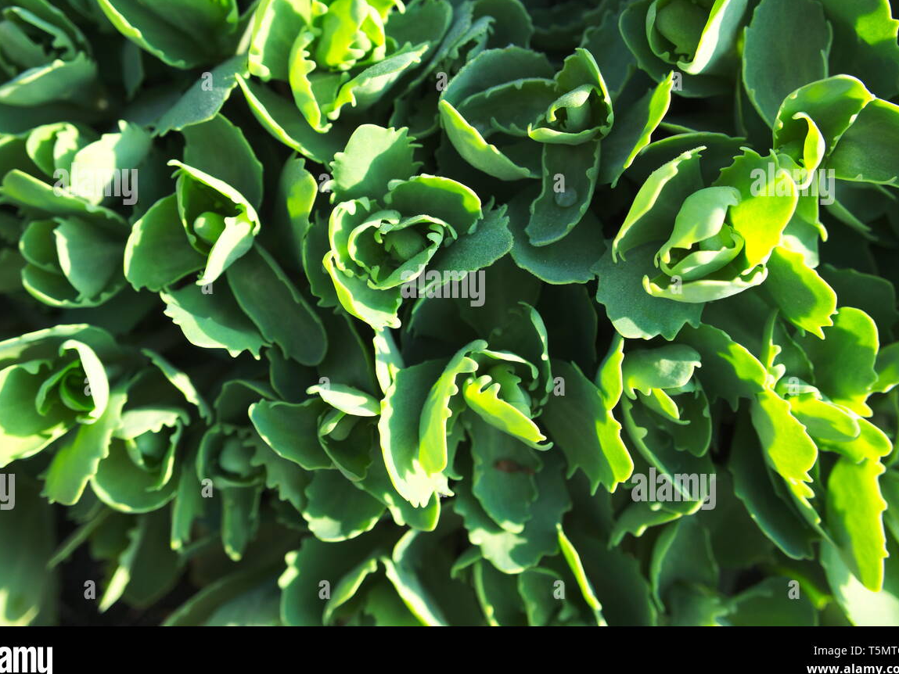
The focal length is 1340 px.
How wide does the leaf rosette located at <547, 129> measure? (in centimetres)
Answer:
Approximately 6.2 centimetres
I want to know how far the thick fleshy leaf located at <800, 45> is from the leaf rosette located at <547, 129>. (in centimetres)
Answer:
Approximately 8.2 centimetres
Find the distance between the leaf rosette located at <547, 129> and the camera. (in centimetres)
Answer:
Approximately 39.3 centimetres
